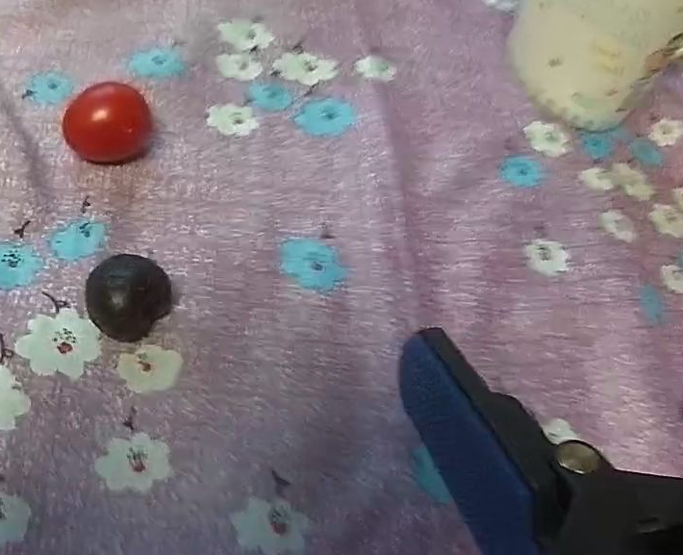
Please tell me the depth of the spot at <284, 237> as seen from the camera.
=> Roughly 0.206 m from the viewpoint.
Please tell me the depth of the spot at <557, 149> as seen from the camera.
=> Roughly 0.273 m from the viewpoint.
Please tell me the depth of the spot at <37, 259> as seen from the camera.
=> Roughly 0.175 m from the viewpoint.
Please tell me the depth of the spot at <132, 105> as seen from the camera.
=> Roughly 0.188 m from the viewpoint.
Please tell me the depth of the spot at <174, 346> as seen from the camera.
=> Roughly 0.173 m from the viewpoint.
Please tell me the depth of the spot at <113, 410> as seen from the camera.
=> Roughly 0.158 m from the viewpoint.
